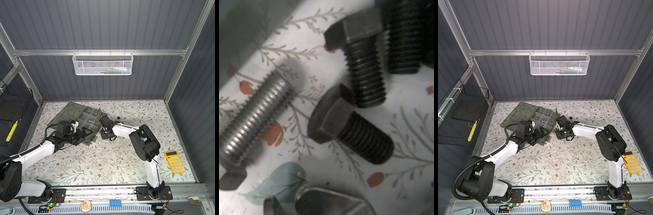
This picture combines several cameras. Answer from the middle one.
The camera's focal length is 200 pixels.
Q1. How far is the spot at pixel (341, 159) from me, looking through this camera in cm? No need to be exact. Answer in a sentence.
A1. Along the camera's viewing axis, the spot at pixel (341, 159) is 10 centimeters out.

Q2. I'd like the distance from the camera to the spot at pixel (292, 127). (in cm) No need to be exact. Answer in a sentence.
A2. The spot at pixel (292, 127) appears at a camera distance of 9 centimeters.

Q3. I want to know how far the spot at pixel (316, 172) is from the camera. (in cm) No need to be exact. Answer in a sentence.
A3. The depth of the spot at pixel (316, 172) is 9 centimeters.

